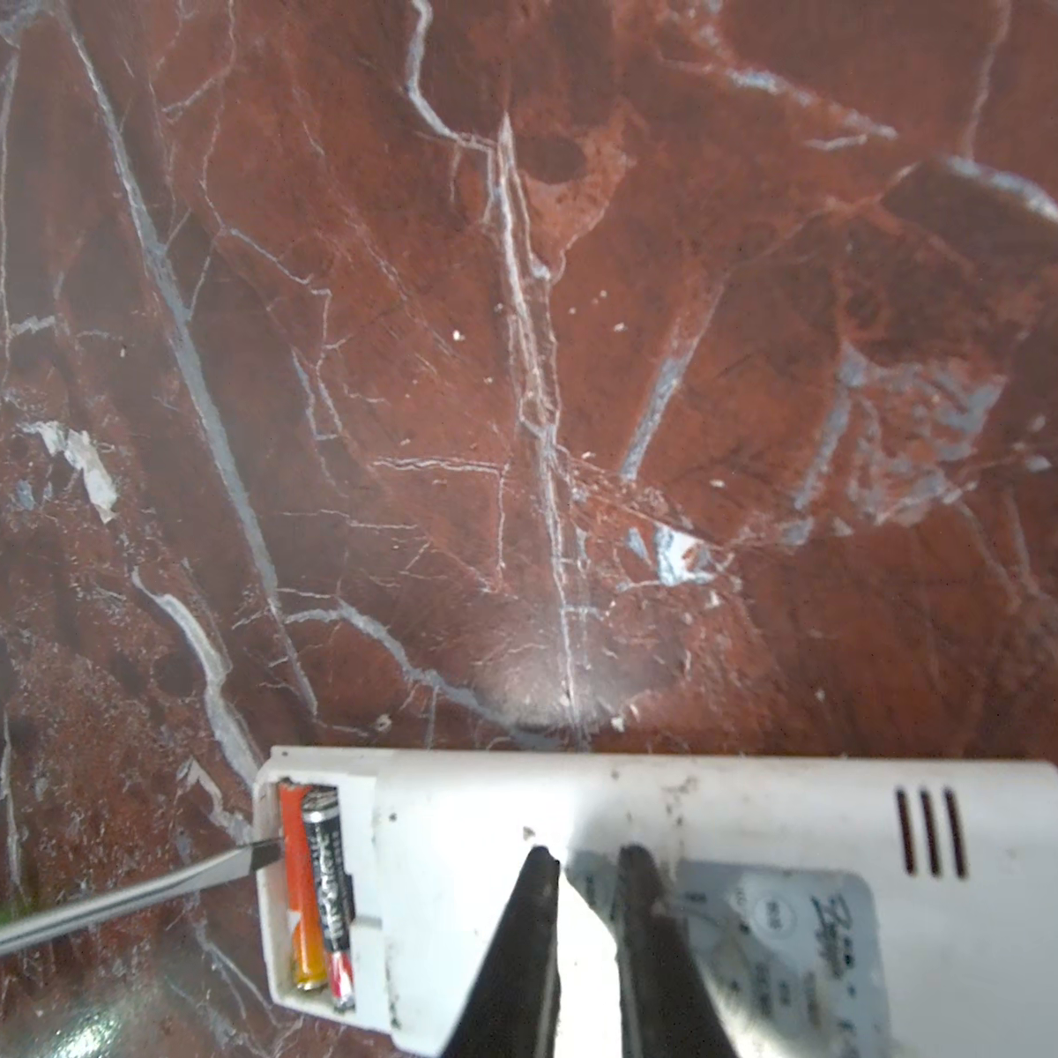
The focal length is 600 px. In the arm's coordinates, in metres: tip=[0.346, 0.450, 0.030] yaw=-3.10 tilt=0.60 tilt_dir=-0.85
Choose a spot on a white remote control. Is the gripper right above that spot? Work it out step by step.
White remote control: pixel (718, 825)
Going straight down, the gripper lands at: (586, 855)
Gap right in the image ≈ 0.021 m
Gap up in the image ≈ 0.008 m
Image right, in the arm's axes = (cos(yaw), sin(yaw)) = (cos(-3.10), sin(-3.10)) = (-0.999, -0.042)
Image up, in the arm's axes = (-sin(yaw), cos(yaw)) = (0.042, -0.999)
Move = gap right × image right + gap up × image up = 0.021 × (-0.999, -0.042) + 0.008 × (0.042, -0.999) = (-0.021, -0.009) m
New position = tip + move = (0.346, 0.450) + (-0.021, -0.009) = (0.325, 0.441) m
Distance to move = √((-0.021)² + (-0.009)²) = 0.023 m
Lined up (within 0.02 m)? 0.023 ≥ 0.02, so no
